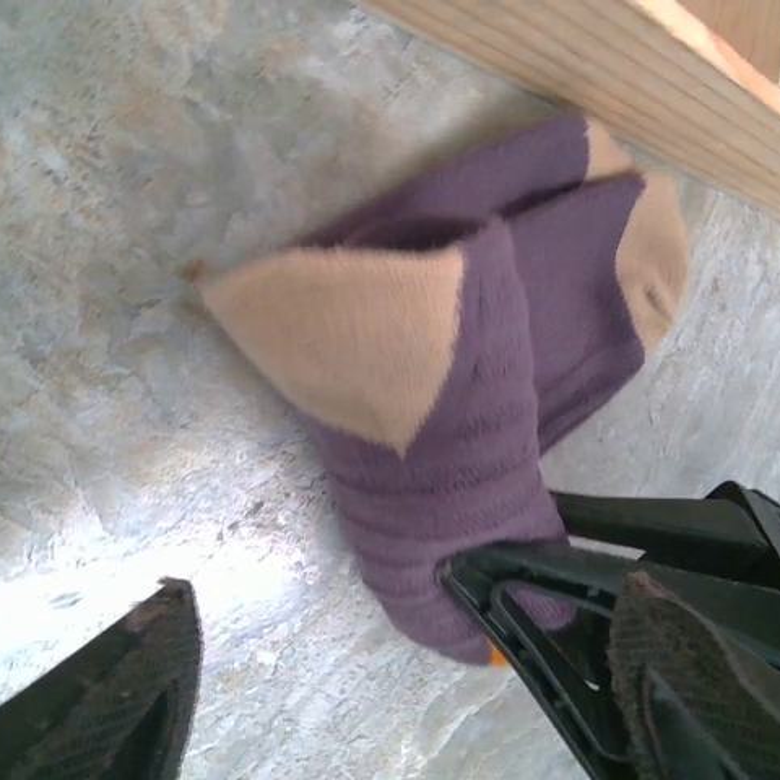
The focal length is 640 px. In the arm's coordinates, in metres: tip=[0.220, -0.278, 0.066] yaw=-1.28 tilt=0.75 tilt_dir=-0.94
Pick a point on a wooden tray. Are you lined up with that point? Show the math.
Wooden tray: pixel (613, 73)
Spot straight below the gripper: (228, 495)
Error right in the image ≈ 0.093 m
Error up in the image ≈ 0.092 m
Image right, in the arm's axes = (cos(yaw), sin(yaw)) = (cos(-1.28), sin(-1.28)) = (0.287, -0.958)
Image up, in the arm's axes = (-sin(yaw), cos(yaw)) = (0.958, 0.287)
Move = error right × image right + error up × image up = 0.093 × (0.287, -0.958) + 0.092 × (0.958, 0.287) = (0.115, -0.063) m
Goal = tip + move = (0.220, -0.278) + (0.115, -0.063) = (0.335, -0.341) m
Length of the move = √(0.115² + (-0.063)²) = 0.131 m
Lined up (within 0.02 m)? 0.131 ≥ 0.02, so no
